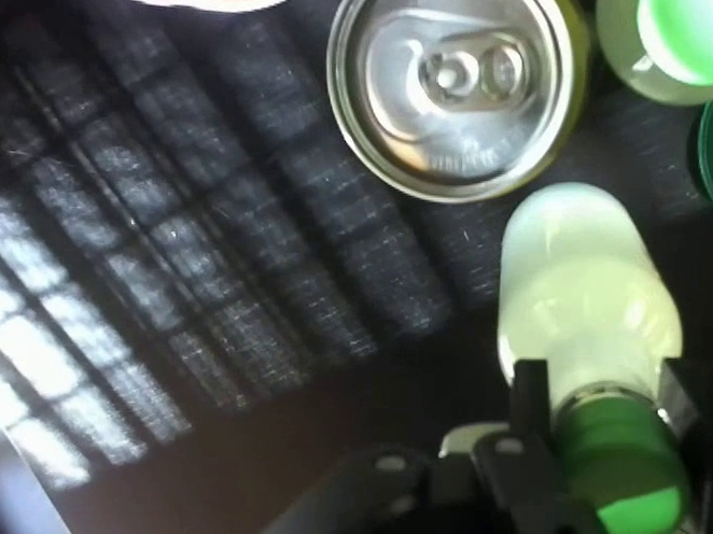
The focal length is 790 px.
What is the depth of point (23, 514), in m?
0.87
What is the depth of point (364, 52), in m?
0.17
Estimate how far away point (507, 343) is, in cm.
19.5
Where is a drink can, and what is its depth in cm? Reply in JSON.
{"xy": [461, 40], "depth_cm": 16.3}
